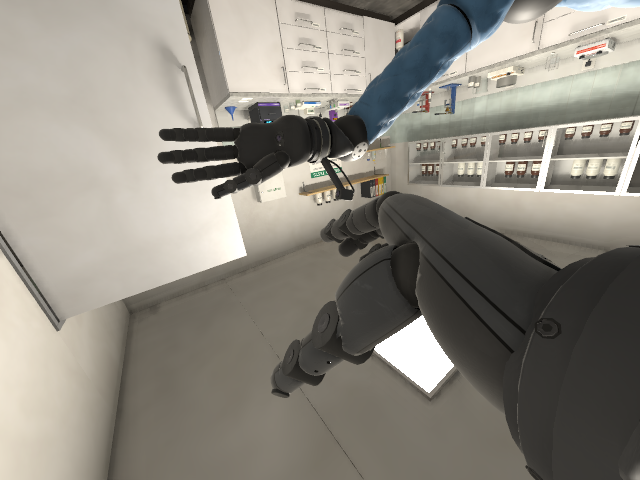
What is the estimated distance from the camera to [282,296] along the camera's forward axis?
247.0cm

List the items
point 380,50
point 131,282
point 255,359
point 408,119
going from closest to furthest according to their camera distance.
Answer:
point 131,282 → point 255,359 → point 380,50 → point 408,119

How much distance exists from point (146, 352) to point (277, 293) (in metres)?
1.21

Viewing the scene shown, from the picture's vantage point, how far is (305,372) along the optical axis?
0.12 meters

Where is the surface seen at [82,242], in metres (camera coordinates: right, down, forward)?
(-1.247, 0.013, 1.220)

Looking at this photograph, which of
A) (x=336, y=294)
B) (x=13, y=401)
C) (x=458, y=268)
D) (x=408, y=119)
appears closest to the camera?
(x=458, y=268)

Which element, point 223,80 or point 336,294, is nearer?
point 336,294

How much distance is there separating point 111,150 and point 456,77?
320.6 centimetres

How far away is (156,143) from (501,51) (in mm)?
3068

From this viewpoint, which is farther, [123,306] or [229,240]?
[123,306]

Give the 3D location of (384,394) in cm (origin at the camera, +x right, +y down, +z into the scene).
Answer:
(38.4, 92.0, 138.4)

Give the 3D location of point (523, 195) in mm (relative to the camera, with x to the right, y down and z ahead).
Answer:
(2555, -559, 2918)

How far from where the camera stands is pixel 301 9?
221.3cm

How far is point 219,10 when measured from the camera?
1.86 metres

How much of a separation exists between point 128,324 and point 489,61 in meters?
4.47

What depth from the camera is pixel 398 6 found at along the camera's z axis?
2716 mm

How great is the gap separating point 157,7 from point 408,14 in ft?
9.75

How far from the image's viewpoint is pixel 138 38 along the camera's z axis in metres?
1.17

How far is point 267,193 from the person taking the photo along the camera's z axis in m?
2.95

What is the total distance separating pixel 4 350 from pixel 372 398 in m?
1.66

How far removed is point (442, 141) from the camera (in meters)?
3.17

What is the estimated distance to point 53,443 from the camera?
933 millimetres

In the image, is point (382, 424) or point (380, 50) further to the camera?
point (380, 50)
